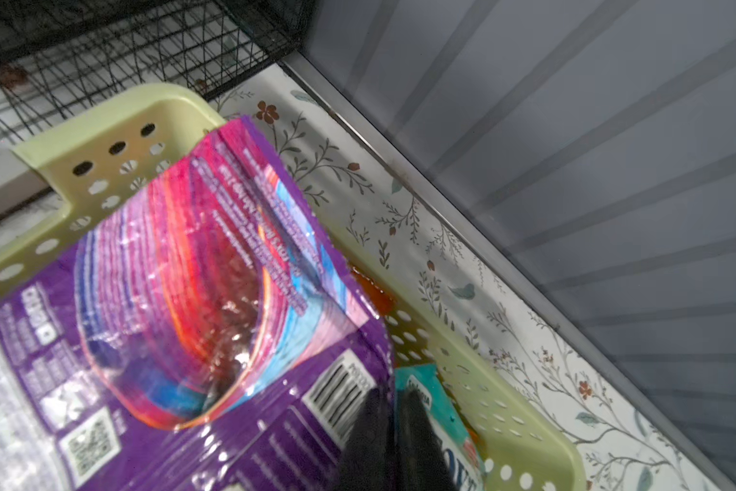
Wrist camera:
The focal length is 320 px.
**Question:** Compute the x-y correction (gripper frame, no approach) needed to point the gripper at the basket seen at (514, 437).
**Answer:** right: 0.078 metres, then down: 0.132 metres

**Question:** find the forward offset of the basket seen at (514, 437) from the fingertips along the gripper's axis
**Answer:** 0.073 metres

